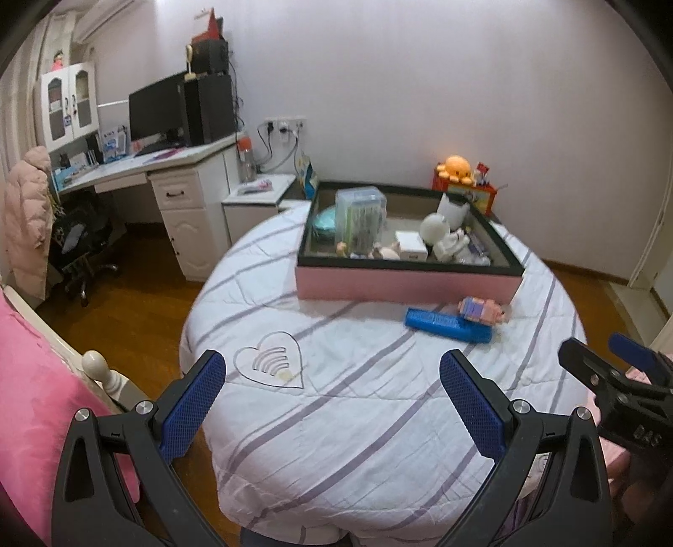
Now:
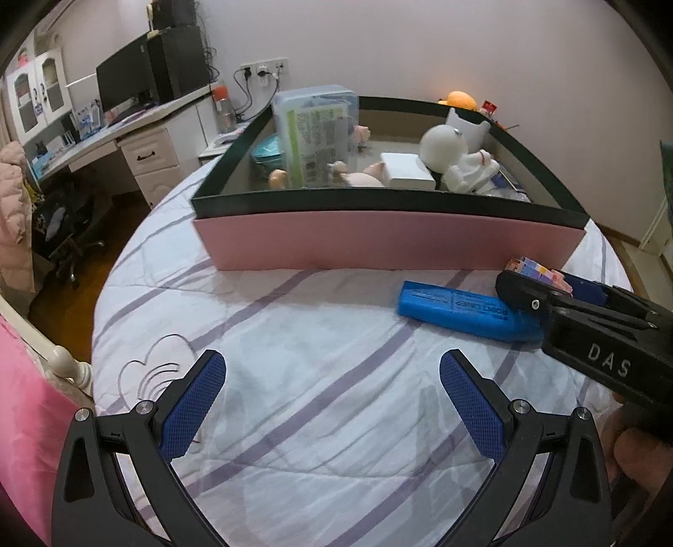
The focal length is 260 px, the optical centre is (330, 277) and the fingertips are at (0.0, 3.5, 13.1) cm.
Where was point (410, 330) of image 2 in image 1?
[412, 332]
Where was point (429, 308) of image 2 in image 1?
[422, 322]
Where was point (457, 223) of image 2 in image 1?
[440, 277]
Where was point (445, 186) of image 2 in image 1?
[434, 254]
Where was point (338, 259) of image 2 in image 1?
[373, 296]
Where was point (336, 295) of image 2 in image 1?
[373, 314]
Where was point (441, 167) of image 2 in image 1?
[432, 242]
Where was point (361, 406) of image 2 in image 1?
[390, 365]
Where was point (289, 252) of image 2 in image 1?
[346, 290]
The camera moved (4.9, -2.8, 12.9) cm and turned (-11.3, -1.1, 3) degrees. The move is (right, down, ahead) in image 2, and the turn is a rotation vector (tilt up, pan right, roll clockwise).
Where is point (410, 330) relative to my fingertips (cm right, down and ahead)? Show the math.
In image 1: (412, 332)
Lens distortion: small
Corrected for the turn = (412, 332) rotated by (11.3, 1.1, -3) degrees = (417, 276)
Shift in y = 276 - 330 = -54 px
Pixels from centre = 276 - 277 = -1 px
Depth = (focal length * move down - pixels from centre * move ahead) / shift = (260 * (-2.8) - (-1) * 12.9) / (-54) = (-728 - (-12.9)) / (-54) = -715.1 / (-54) = 13.2 cm
Right of the camera ≈ 4.2 cm
Down from the camera ≈ 2.8 cm
From the fingertips = (right, down, depth) - fingertips = (4.2, 2.8, 13.2) - (0.0, 3.5, 13.1) = (4.2, -0.7, 0.1) cm
Would closing now pinch that exact spot? maybe
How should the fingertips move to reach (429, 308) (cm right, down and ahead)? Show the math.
In image 1: (422, 322)
Lens distortion: small
Corrected for the turn = (422, 322) rotated by (11.3, 1.1, -3) degrees = (427, 265)
Shift in y = 265 - 308 = -43 px
Pixels from centre = 265 - 277 = -12 px
Depth = (focal length * move down - pixels from centre * move ahead) / shift = (260 * (-2.8) - (-12) * 12.9) / (-43) = (-728 - (-154.8)) / (-43) = -573.2 / (-43) = 13.3 cm
Right of the camera ≈ 5.3 cm
Down from the camera ≈ 1.7 cm
From the fingertips = (right, down, depth) - fingertips = (5.3, 1.7, 13.3) - (0.0, 3.5, 13.1) = (5.3, -1.8, 0.2) cm
Would closing now pinch that exact spot? no
